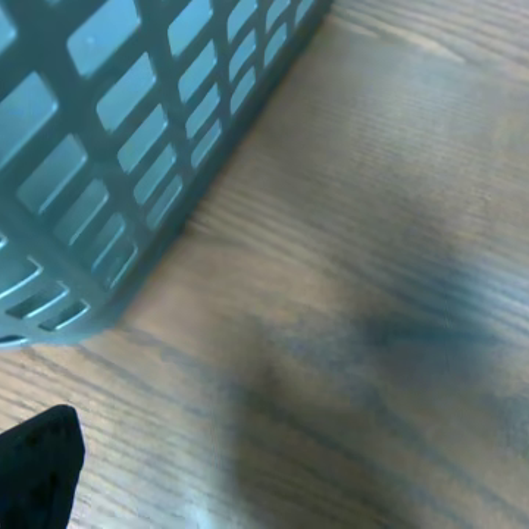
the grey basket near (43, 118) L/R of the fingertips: left
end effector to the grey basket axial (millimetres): 58
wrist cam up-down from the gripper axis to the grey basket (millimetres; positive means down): -52
